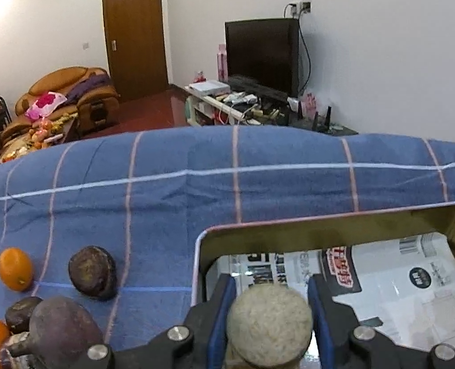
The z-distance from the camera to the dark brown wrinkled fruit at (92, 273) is 6.5 in.
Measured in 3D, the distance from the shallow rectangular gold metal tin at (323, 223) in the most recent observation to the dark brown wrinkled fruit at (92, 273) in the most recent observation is 6.2 in.
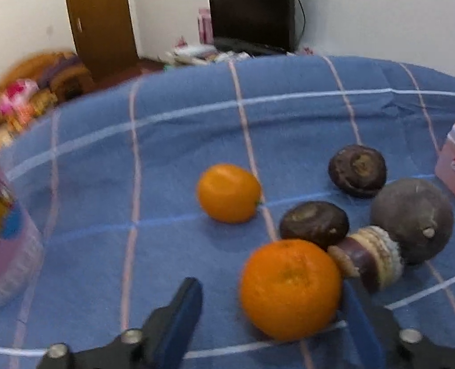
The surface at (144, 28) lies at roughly 129.4 in from the camera.
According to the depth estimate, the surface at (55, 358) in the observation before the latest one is 3.9 in from the camera.
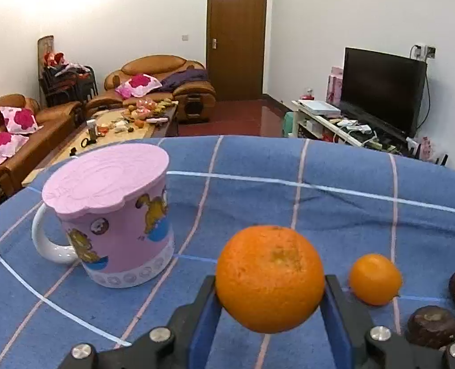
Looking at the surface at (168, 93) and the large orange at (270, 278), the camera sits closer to the large orange at (270, 278).
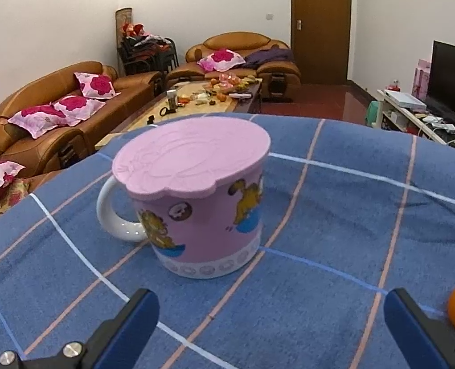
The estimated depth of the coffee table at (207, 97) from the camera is 68.6 in.
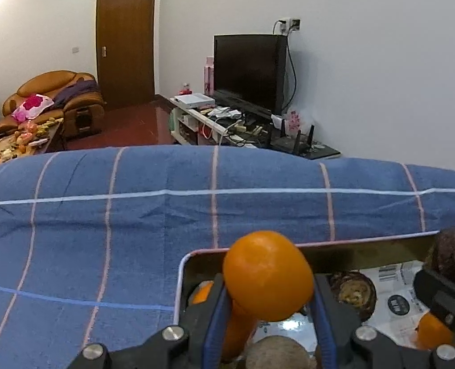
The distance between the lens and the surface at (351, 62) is 41.9 in.
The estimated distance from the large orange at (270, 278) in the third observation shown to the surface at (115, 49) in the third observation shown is 168.9 in.
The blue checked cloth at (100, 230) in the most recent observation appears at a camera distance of 8.1 in.
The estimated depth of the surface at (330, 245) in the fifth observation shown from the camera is 6.3 in.
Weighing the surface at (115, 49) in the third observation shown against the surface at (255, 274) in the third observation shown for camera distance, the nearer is the surface at (255, 274) in the third observation shown.
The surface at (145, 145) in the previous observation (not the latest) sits 7.1 in from the camera.
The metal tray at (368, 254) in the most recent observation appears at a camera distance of 6.7 in.
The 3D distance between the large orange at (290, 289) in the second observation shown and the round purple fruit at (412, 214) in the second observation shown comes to 2.8 in.
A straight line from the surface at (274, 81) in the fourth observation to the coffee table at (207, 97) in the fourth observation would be 57.5 in long.
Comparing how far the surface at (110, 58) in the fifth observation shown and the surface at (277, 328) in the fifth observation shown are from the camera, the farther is the surface at (110, 58) in the fifth observation shown.
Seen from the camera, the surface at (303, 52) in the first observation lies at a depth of 52.9 in.
